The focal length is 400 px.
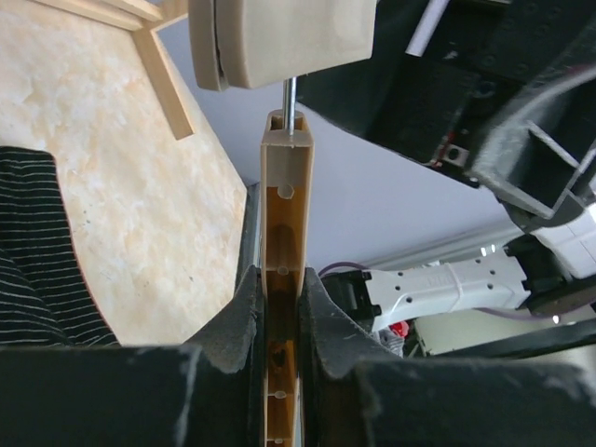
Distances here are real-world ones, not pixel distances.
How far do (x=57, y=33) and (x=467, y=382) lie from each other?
1.331 ft

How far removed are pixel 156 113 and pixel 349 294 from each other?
1.031 ft

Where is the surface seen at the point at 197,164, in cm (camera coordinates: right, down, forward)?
(-13.3, -7.8, 52.8)

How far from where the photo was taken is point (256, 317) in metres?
0.097

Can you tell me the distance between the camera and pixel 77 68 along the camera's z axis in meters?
0.342

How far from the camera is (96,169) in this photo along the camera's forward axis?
0.324m

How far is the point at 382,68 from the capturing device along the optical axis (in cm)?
19.9

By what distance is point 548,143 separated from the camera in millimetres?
154

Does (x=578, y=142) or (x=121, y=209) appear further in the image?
(x=121, y=209)

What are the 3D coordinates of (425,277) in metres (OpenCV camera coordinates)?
(0.157, 0.068, 0.505)

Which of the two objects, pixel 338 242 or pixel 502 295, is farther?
pixel 338 242

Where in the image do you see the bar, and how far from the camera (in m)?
(286,214), 0.108 m

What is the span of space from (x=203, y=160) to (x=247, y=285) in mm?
459

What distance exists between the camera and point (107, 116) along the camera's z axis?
363mm

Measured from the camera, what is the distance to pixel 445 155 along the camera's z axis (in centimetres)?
20.7

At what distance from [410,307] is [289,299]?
0.406 meters

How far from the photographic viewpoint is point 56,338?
21.2 centimetres

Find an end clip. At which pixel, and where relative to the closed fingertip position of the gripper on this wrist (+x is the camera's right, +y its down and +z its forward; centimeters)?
(282, 43), offset (0.2, -6.2, -5.3)

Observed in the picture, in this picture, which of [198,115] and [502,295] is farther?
[198,115]
